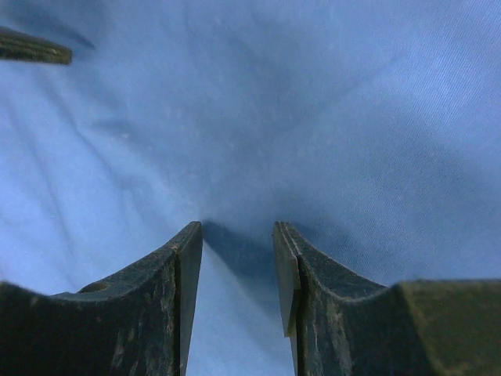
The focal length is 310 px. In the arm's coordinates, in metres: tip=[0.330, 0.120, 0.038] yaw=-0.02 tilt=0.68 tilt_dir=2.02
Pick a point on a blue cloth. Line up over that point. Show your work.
Blue cloth: at (341, 119)
Where the gripper would land: (248, 216)
Gap right in the image ≈ 0.043 m
Gap up in the image ≈ 0.051 m
Image right, in the arm's axes = (cos(yaw), sin(yaw)) = (cos(-0.02), sin(-0.02)) = (1.000, -0.020)
Image up, in the arm's axes = (-sin(yaw), cos(yaw)) = (0.020, 1.000)
Move = gap right · image right + gap up · image up = 0.043 · (1.000, -0.020) + 0.051 · (0.020, 1.000) = (0.044, 0.050) m
Goal = tip + move = (0.330, 0.120) + (0.044, 0.050) = (0.374, 0.170) m
Length of the move = √(0.044² + 0.050²) = 0.067 m
Lined up before moving (within 0.02 m)? 0.067 ≥ 0.02, so no
